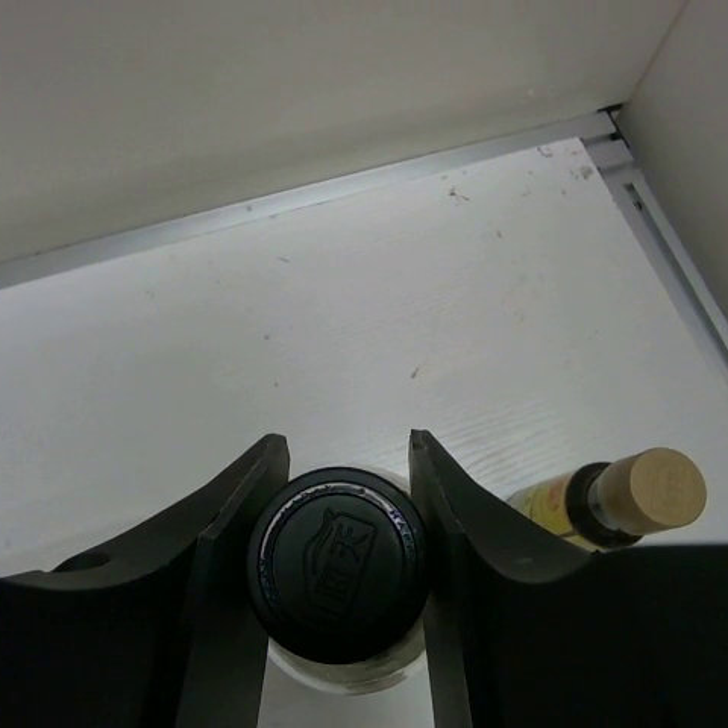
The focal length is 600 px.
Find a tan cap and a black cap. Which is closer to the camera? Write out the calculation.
Tan cap: at (649, 492), depth ~ 20.5 cm
Black cap: at (337, 580), depth ~ 9.2 cm
Compare the depths: 9.2 < 20.5
Closer: black cap
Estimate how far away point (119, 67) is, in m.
0.306
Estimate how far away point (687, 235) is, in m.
0.451
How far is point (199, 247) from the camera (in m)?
0.403
